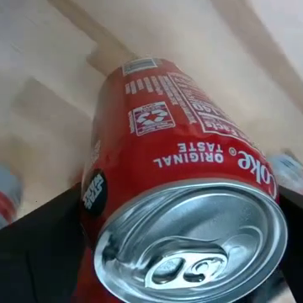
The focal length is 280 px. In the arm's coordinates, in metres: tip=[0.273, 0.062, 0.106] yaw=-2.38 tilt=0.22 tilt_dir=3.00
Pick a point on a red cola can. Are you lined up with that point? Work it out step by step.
Red cola can: pixel (175, 151)
Where the gripper would land: (183, 196)
Error right in the picture ≈ -0.009 m
Error up in the picture ≈ 0.036 m
Picture right, in the arm's axes = (cos(yaw), sin(yaw)) = (cos(-2.38), sin(-2.38)) = (-0.724, -0.690)
Picture up, in the arm's axes = (-sin(yaw), cos(yaw)) = (0.690, -0.724)
Move = error right * picture right + error up * picture up = -0.009 * (-0.724, -0.690) + 0.036 * (0.690, -0.724) = (0.031, -0.020) m
New position = tip + move = (0.273, 0.062) + (0.031, -0.020) = (0.304, 0.042) m
Distance to move = sqrt(0.031^2 + (-0.020)^2) = 0.037 m
Lined up (within 0.02 m)? 0.037 >= 0.02, so no
